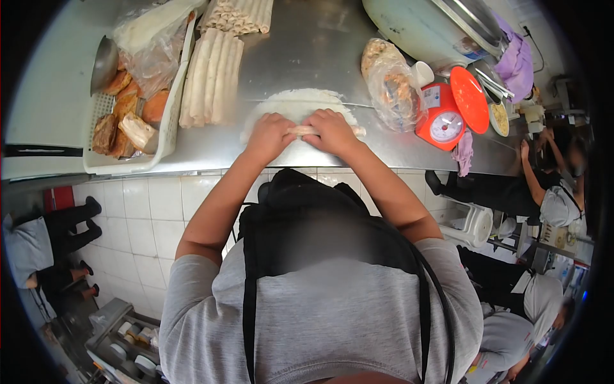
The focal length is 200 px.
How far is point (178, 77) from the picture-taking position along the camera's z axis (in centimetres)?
25.7

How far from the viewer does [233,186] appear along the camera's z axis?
306 millimetres

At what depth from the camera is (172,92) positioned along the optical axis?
0.843ft

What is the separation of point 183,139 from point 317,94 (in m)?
0.309

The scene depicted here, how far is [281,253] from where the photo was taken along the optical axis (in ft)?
0.604

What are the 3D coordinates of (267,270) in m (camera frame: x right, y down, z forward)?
(-0.031, 0.075, 0.170)

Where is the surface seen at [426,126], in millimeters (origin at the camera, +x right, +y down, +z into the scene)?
(319, -161, 403)

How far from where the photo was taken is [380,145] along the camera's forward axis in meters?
0.433

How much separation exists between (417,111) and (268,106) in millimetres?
384

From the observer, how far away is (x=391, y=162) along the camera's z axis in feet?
1.446

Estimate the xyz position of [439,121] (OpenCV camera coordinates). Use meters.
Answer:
(0.373, -0.184, 0.404)

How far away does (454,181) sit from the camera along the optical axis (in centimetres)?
119.2

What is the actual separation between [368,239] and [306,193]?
180mm

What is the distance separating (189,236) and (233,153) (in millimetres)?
206

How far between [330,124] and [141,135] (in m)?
0.381

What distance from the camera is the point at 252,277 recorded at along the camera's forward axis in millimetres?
163

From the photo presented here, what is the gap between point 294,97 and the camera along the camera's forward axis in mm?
390

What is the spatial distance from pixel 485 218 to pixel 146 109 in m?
1.666
